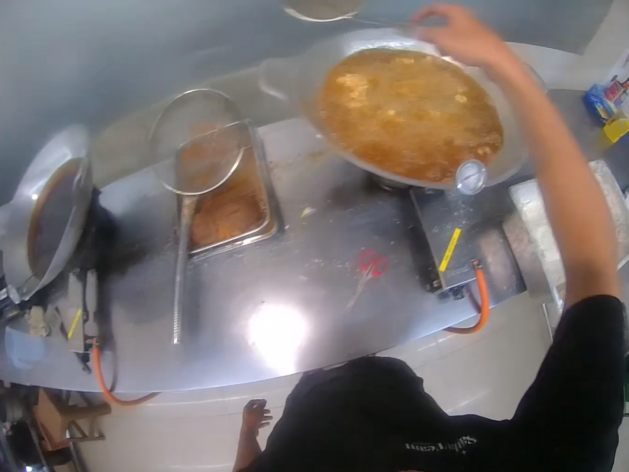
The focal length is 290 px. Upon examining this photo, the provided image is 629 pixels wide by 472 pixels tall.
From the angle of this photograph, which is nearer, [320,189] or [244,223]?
[244,223]

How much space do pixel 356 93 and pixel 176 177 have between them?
21.71 inches

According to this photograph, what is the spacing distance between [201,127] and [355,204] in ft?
1.647

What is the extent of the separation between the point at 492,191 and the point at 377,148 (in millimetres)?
356

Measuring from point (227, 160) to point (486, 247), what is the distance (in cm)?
74.4

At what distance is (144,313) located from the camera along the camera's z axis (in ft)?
2.204

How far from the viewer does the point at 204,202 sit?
701 mm

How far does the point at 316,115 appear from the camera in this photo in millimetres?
550

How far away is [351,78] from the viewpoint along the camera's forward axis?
561 millimetres

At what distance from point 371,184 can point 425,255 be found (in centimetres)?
23.5

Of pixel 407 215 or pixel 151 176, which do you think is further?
pixel 151 176

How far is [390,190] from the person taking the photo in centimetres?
73.5

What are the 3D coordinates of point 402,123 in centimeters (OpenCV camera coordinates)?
(17.1, -22.2, 51.3)

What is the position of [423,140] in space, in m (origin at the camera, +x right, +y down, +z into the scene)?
(0.208, -0.183, 0.498)

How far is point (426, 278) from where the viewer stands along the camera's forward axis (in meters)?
0.662

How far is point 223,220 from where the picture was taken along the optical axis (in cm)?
67.8

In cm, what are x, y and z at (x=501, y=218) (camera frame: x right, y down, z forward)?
(49.1, -4.5, 63.3)

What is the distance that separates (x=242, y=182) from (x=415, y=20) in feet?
1.834

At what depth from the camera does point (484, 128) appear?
1.657 feet

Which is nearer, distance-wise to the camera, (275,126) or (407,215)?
(407,215)

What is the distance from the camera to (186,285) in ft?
2.240
